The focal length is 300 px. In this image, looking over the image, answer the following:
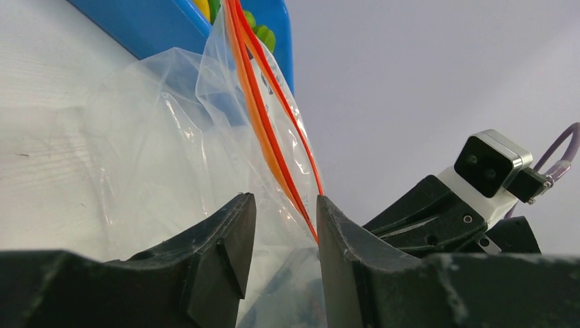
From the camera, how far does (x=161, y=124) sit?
379 millimetres

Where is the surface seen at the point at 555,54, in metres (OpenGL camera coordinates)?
(0.583, 0.253, -0.656)

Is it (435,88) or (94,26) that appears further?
(435,88)

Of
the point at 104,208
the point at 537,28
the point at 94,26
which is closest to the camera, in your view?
the point at 104,208

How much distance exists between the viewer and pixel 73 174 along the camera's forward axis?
0.898 ft

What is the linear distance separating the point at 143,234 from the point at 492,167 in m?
0.349

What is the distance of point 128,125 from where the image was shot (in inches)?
13.48

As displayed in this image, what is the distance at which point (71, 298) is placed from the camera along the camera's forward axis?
35mm

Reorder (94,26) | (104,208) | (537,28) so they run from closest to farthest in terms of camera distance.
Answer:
(104,208) → (94,26) → (537,28)

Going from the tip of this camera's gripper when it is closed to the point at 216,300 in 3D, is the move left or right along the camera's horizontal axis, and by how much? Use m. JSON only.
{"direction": "left", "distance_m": 0.018}

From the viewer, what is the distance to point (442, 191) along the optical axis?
0.783 ft

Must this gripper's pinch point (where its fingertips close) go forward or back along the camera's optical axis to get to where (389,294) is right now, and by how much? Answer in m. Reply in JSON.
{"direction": "back", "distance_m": 0.105}

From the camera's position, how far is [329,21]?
758 mm

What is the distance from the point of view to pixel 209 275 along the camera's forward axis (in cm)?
7.8

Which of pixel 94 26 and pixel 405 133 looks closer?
pixel 94 26

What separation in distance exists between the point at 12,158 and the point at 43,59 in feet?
0.321

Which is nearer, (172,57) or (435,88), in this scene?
(172,57)

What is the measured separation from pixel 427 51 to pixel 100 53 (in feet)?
2.246

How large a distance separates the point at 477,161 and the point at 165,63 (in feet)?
1.169

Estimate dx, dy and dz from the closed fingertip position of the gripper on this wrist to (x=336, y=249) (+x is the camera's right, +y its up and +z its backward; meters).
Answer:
(0.016, -0.006, 0.069)

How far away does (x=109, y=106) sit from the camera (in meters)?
0.322

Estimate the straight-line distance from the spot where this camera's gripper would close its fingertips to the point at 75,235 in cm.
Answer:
23.0

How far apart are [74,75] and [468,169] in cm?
37.6

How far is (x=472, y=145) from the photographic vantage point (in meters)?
0.233

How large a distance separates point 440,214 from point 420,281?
22.1 centimetres

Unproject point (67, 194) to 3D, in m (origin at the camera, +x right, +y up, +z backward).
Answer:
(-0.205, -0.024, -0.265)

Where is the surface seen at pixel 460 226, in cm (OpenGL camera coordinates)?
(12.6, -4.5, -22.3)
